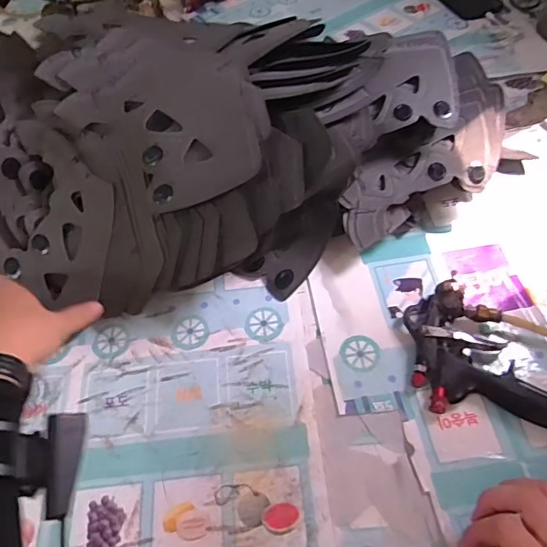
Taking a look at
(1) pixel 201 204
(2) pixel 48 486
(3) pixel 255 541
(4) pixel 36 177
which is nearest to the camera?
(2) pixel 48 486

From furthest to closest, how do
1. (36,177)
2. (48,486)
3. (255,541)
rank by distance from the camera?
(36,177) > (255,541) > (48,486)

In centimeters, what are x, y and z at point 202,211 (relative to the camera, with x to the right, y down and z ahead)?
(-7.2, -6.3, 49.5)

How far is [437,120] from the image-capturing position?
54.7cm

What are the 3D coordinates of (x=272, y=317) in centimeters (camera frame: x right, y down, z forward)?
(-0.2, 4.8, 53.7)

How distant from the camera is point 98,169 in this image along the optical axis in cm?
53.0

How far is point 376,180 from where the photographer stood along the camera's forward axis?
0.570 meters

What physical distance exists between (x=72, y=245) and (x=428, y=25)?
70.8 cm

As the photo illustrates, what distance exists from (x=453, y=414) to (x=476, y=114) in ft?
1.155

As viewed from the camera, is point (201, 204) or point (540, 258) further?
point (540, 258)

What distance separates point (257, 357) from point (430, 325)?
18.1 cm

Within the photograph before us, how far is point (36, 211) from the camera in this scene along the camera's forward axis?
0.554m

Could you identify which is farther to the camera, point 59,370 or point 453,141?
point 453,141

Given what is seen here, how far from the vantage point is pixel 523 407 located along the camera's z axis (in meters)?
0.468

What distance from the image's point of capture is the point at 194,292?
55.8 cm

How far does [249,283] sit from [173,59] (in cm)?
26.3

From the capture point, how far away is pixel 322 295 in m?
0.551

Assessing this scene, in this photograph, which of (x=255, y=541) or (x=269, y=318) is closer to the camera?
(x=255, y=541)

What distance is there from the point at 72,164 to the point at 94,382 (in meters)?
0.236

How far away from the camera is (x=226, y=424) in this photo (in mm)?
478

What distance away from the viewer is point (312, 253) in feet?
1.799

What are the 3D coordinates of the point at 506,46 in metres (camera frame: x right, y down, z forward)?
(0.386, -0.378, 0.806)

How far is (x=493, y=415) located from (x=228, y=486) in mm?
256
